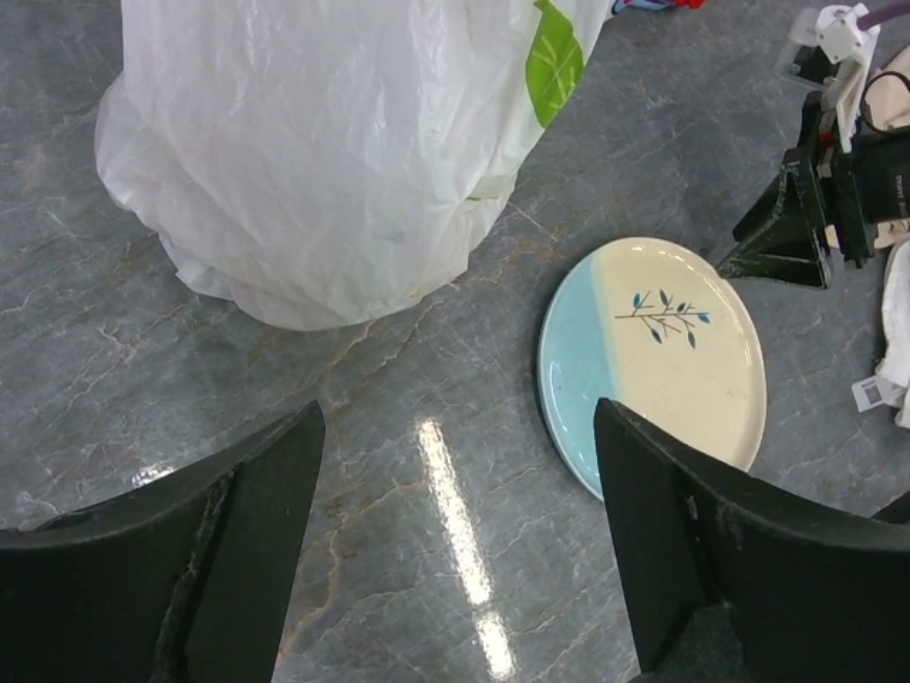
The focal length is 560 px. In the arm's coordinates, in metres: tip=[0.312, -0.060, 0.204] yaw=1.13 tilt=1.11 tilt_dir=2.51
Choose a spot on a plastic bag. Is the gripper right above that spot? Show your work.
Plastic bag: at (320, 155)
Going straight down, the gripper lands at: (345, 435)
Gap right in the picture ≈ -0.034 m
Gap up in the picture ≈ 0.098 m
Picture right, in the arm's axes = (cos(yaw), sin(yaw)) = (cos(1.13), sin(1.13)) = (0.427, 0.904)
Picture up, in the arm's axes = (-sin(yaw), cos(yaw)) = (-0.904, 0.427)
Move = gap right * picture right + gap up * picture up = -0.034 * (0.427, 0.904) + 0.098 * (-0.904, 0.427) = (-0.103, 0.011) m
Target = tip + move = (0.312, -0.060) + (-0.103, 0.011) = (0.209, -0.049) m
Distance to move = sqrt((-0.103)^2 + 0.011^2) = 0.104 m
Lined up (within 0.02 m)? 0.104 >= 0.02, so no
